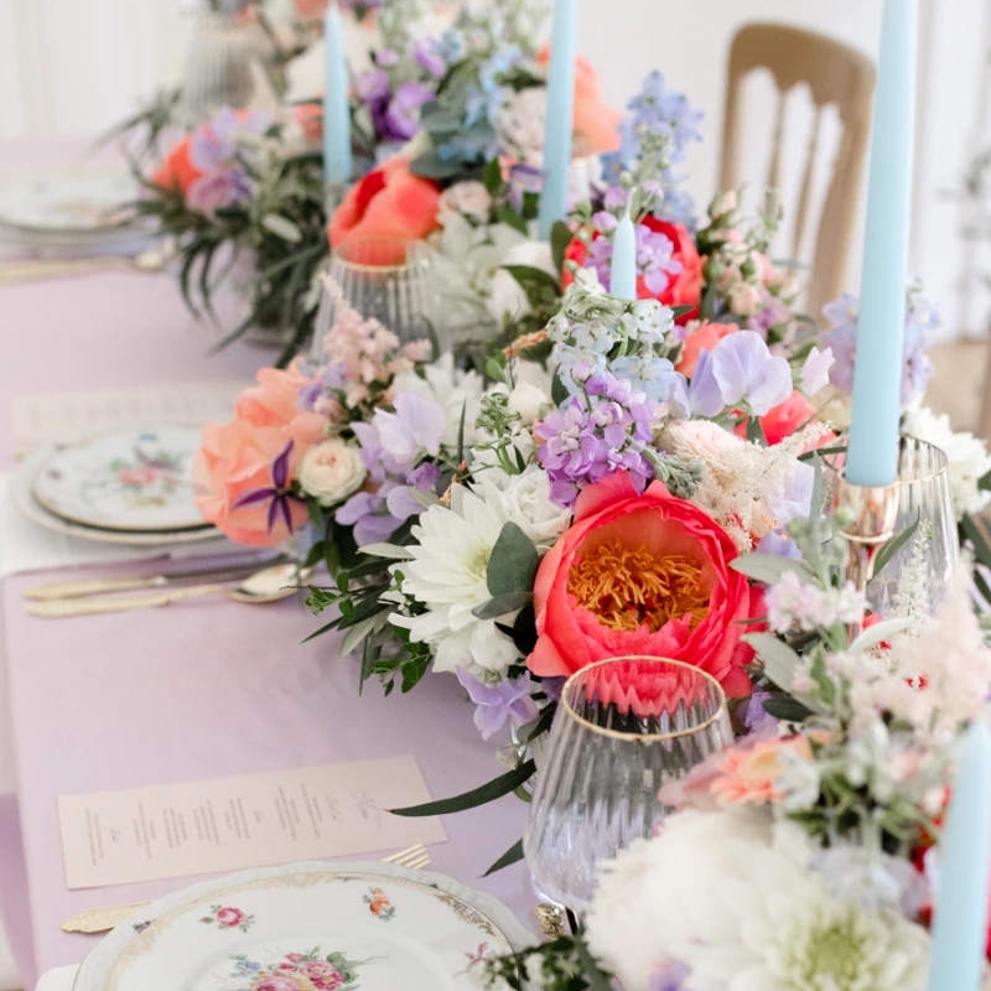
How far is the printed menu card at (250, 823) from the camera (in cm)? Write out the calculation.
Edges: (62, 840), (428, 796)
Physical span ≈ 23.2 cm
Span in the image = √((428 - 62)² + (840 - 796)²) = 369 px
Focal length ≈ 1860 px
Distance = focal length · physical span / span in the image = 1860 · 23.2 / 369 = 116.9 cm
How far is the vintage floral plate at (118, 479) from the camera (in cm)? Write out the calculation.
Edges: (31, 489), (192, 477)
Physical span ≈ 13.9 cm
Span in the image = √((192 - 31)² + (489 - 477)²) = 161 px
Distance = focal length · physical span / span in the image = 1860 · 13.9 / 161 = 160.6 cm
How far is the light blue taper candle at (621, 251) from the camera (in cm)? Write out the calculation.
Edges: (625, 212), (625, 301)
Physical span ≈ 5.0 cm
Span in the image = 301 - 212 = 89 px
Distance = focal length · physical span / span in the image = 1860 · 5.0 / 89 = 104.5 cm
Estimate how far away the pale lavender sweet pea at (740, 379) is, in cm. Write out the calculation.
Edges: (689, 383), (792, 383)
Physical span ≈ 5.8 cm
Span in the image = 792 - 689 = 103 px
Distance = focal length · physical span / span in the image = 1860 · 5.8 / 103 = 104.7 cm
